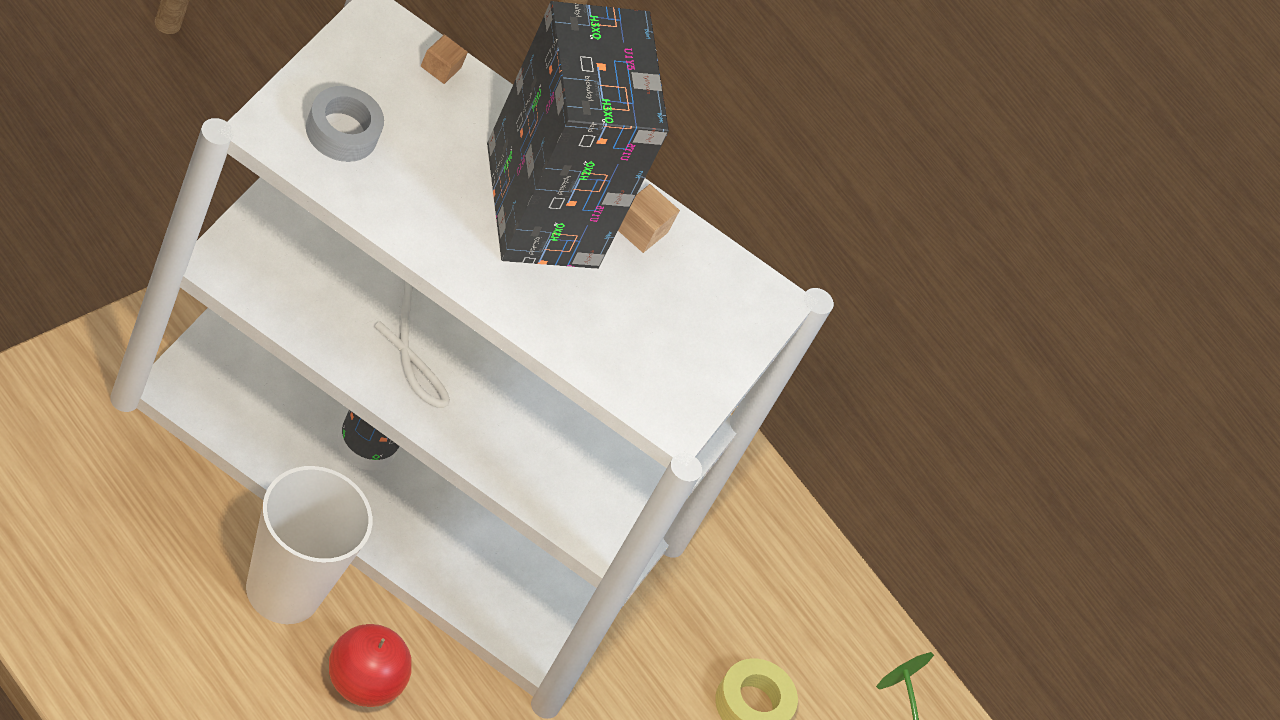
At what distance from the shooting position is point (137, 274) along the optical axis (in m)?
3.547

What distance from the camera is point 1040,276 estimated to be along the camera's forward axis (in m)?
3.916

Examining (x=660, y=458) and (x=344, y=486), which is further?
(x=344, y=486)

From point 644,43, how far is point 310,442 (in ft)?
1.615

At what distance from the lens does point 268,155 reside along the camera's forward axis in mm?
2380

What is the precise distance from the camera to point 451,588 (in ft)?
8.589

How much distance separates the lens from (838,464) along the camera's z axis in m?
3.684

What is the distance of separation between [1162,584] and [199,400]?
1.411 metres

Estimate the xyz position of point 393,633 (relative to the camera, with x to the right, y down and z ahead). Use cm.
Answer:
(-17.7, 19.6, 253.8)

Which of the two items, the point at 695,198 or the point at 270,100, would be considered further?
the point at 695,198

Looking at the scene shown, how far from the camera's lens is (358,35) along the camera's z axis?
2.463m

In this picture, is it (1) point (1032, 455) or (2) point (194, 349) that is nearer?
(2) point (194, 349)

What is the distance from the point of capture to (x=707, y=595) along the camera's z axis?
2701 mm

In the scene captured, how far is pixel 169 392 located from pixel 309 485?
0.167 metres

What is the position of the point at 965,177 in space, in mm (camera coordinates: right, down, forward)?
(364, -204, 3965)

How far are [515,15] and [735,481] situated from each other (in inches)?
48.76

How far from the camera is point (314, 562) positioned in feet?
8.142
